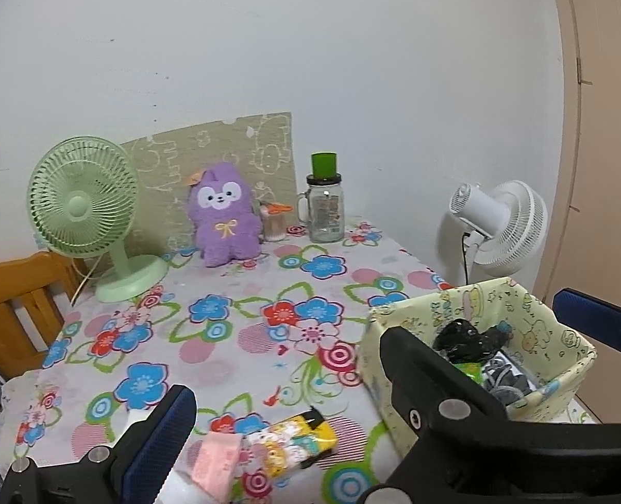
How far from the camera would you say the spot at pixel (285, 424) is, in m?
0.260 m
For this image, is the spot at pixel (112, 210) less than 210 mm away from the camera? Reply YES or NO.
NO
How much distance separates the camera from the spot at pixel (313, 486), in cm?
22.0 cm
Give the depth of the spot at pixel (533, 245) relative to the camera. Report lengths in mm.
657 mm
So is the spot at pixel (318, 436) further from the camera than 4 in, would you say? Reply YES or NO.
YES
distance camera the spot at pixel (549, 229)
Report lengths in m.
1.044 m
